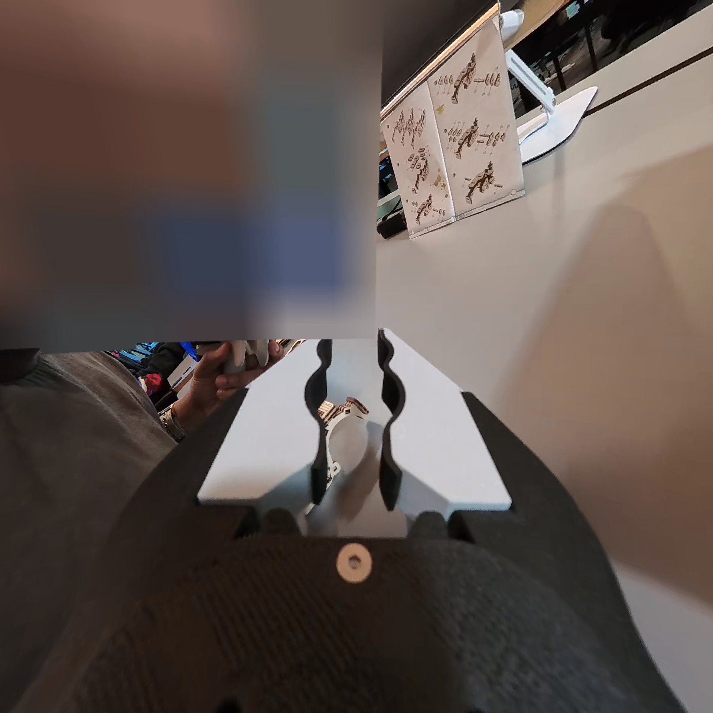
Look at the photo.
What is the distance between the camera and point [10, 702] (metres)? 0.140 m
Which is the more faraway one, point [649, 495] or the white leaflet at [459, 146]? The white leaflet at [459, 146]
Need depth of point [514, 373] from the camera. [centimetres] 18.5 cm
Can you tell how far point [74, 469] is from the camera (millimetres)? 218 mm
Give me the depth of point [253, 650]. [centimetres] 4.1 cm
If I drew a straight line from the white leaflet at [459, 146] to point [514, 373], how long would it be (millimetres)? 321 mm
